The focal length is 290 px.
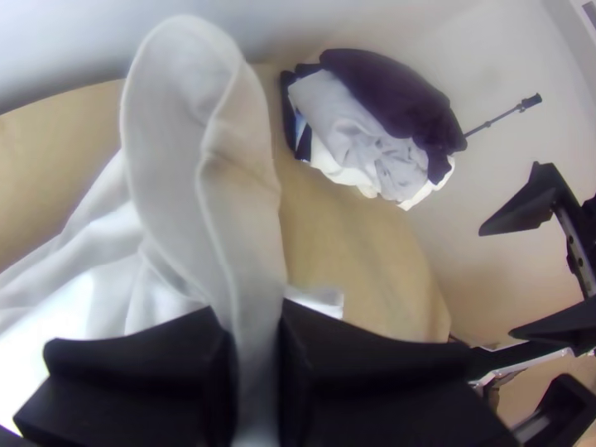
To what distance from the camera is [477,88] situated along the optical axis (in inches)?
46.75

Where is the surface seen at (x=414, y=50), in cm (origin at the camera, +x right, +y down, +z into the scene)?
(66.9, -93.1, 125.6)

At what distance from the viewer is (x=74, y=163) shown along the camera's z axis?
189mm

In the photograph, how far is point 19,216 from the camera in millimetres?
141

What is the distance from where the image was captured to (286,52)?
69.7cm

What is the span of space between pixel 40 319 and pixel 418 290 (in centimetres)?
62.5

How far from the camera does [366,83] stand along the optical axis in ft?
1.050

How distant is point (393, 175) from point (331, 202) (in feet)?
0.343

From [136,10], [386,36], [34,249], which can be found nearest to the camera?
[34,249]

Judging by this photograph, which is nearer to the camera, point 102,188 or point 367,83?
point 102,188

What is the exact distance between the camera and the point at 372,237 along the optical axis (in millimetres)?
491

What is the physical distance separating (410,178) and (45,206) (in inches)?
17.77

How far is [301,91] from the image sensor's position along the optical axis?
37.3 cm

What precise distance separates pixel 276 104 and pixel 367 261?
291mm

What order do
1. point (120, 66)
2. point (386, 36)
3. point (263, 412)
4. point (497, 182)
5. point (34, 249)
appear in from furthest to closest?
point (497, 182) > point (386, 36) > point (120, 66) > point (34, 249) > point (263, 412)

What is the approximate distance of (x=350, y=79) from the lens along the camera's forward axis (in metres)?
0.336

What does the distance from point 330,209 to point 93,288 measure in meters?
0.338

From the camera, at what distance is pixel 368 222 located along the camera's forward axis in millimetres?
499

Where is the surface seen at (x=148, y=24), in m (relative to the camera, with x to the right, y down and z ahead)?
(-0.209, -0.303, 0.306)

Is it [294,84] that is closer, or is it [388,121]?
[388,121]

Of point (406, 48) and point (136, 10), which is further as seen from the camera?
point (406, 48)

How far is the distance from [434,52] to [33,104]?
5.423ft

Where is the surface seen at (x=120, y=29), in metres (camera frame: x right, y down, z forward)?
(-0.235, -0.279, 0.273)
